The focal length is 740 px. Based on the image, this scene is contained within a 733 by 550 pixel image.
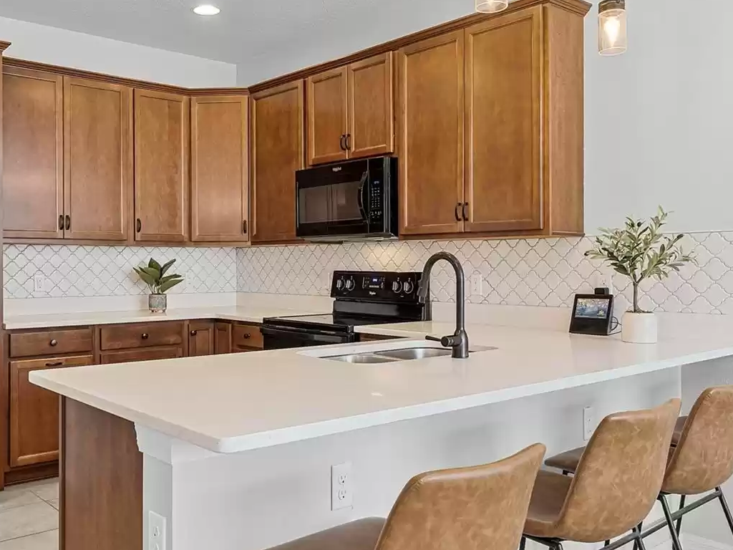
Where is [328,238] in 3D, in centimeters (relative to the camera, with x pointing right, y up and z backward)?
(-22, 21, -433)

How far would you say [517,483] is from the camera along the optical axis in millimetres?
1444

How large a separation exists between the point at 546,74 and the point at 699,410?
1.69m

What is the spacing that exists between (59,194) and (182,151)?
0.88m

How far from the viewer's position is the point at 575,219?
11.5ft

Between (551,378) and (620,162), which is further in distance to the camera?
(620,162)

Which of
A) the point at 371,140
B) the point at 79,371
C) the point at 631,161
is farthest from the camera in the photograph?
the point at 371,140

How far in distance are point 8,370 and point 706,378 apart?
3.29 meters

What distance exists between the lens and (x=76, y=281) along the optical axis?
456 centimetres

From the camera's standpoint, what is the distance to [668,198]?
3287mm

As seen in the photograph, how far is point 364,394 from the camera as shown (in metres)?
1.70

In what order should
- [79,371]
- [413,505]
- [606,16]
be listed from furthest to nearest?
[606,16], [79,371], [413,505]

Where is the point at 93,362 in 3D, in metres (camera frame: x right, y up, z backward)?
(-1.51, -0.49, -3.95)

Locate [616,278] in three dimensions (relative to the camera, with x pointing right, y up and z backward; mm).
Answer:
(1093, -13, -3393)

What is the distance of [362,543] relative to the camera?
166 centimetres

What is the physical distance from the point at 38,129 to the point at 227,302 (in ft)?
6.26

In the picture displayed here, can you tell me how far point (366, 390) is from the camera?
5.75 ft

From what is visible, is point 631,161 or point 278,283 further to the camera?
point 278,283

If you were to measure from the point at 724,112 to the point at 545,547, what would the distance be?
1864mm

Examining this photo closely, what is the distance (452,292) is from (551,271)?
0.61m

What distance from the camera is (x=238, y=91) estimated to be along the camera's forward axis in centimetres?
481

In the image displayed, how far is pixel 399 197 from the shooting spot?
3955 millimetres

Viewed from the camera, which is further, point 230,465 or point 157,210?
point 157,210
